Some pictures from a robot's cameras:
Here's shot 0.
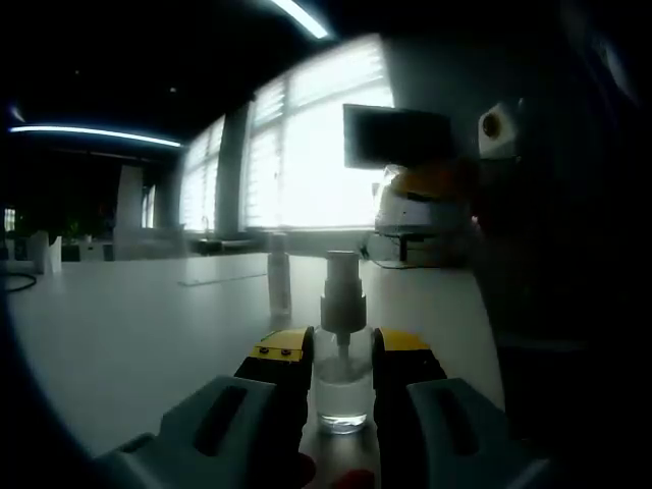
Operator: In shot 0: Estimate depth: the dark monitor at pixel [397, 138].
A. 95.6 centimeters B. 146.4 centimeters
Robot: A.
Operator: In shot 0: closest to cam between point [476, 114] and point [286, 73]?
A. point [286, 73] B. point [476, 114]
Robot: B.
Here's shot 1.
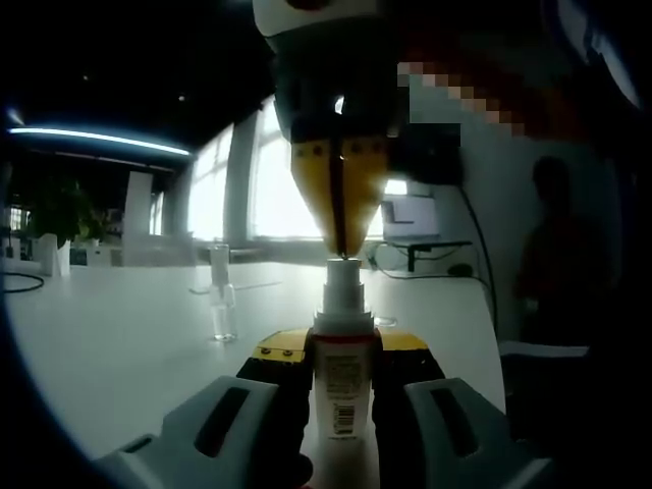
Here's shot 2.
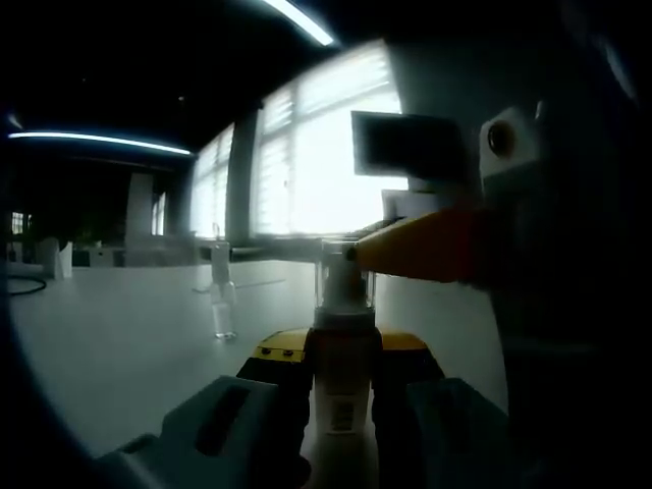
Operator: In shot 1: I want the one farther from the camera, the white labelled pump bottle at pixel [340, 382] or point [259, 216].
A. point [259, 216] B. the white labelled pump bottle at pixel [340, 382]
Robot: A.
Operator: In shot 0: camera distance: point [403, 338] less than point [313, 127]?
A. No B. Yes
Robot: B.
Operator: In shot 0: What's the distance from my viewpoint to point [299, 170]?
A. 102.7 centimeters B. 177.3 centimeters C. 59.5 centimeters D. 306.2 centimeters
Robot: B.
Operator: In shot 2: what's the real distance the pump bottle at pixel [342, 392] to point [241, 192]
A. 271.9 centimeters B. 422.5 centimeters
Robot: A.
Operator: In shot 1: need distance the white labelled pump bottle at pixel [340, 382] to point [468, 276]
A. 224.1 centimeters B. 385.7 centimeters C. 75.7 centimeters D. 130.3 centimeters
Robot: C.
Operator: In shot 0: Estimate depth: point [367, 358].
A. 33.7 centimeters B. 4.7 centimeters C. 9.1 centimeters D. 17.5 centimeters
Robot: C.
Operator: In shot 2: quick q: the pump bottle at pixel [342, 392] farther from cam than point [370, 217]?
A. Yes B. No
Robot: B.
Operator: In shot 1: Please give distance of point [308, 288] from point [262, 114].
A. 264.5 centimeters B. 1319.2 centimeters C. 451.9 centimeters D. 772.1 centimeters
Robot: A.
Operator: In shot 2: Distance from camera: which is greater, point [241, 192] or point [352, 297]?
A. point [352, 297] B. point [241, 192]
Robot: B.
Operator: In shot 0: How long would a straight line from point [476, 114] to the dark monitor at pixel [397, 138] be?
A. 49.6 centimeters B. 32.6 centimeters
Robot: A.
